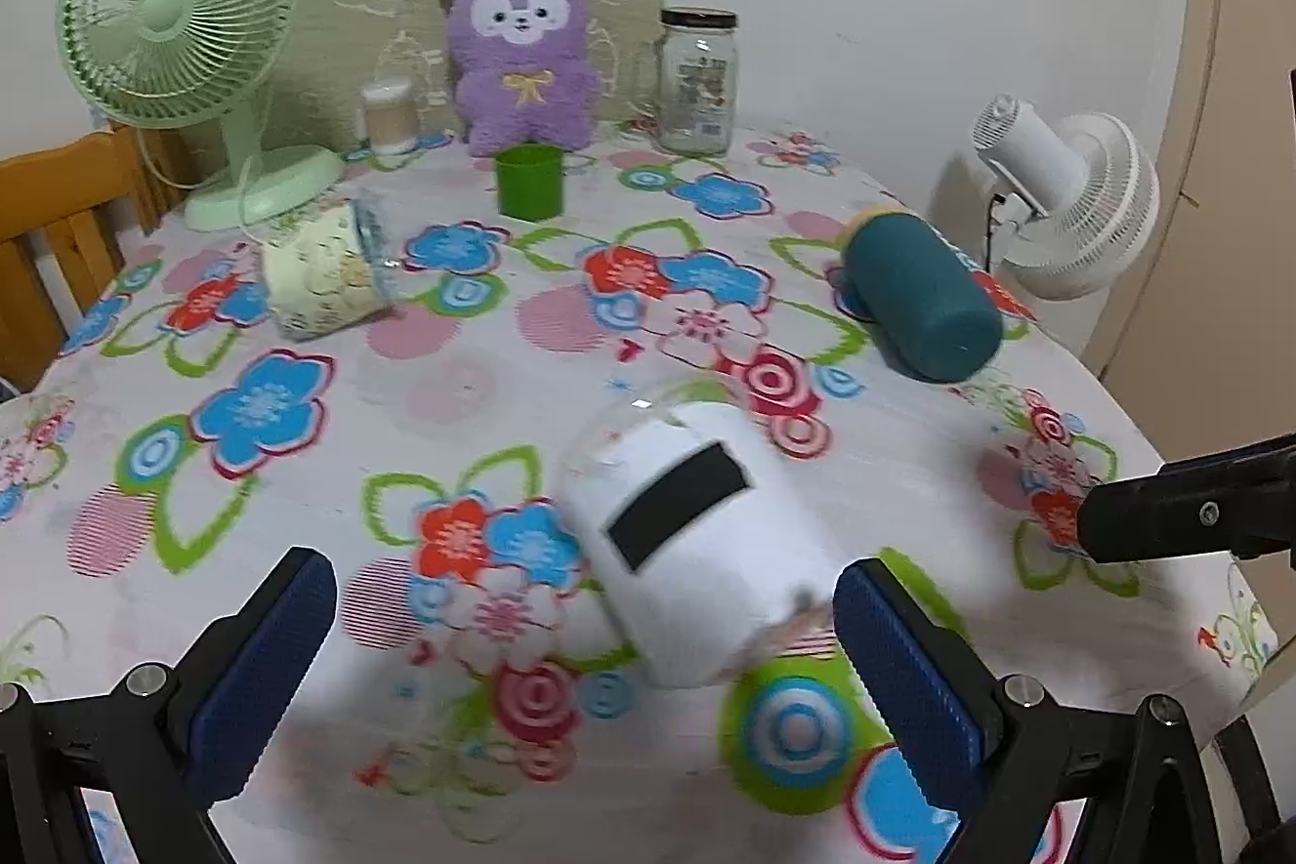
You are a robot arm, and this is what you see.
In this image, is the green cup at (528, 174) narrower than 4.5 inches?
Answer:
Yes
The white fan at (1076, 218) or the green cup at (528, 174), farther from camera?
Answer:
The white fan
